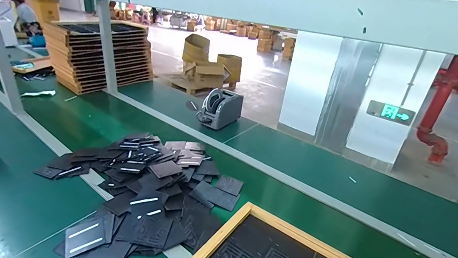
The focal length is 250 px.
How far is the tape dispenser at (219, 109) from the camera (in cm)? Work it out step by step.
Endpoints: (197, 111), (241, 111)
Actual size ~ 21.4 cm
Size in the image = 241 - 197 = 44 px
Distance from the camera = focal length * actual size / size in the image = 250 * 21.4 / 44 = 121.6 cm
